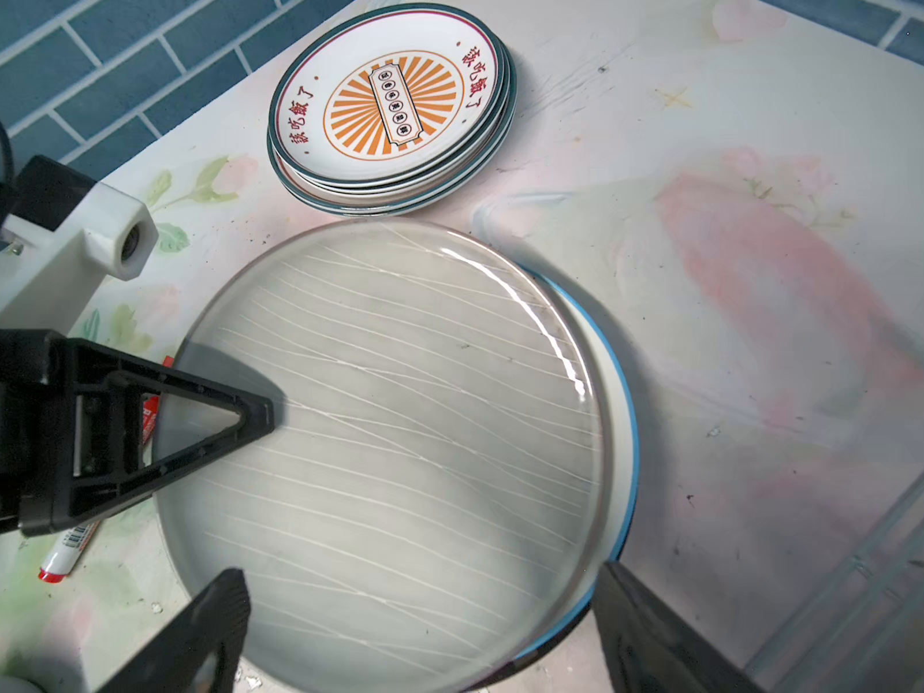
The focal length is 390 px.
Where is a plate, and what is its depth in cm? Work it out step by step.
Location: (407, 70)
Endpoints: (280, 155), (491, 32)
Size in pixels = √((491 − 280)² + (155 − 32)²) = 244 px
True size ≈ 18.2 cm
Depth = focal length × true size ÷ size in pixels = 390 × 18.2 ÷ 244 = 29.1 cm
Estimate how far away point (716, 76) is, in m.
0.29
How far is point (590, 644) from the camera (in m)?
0.19
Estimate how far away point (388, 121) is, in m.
0.30
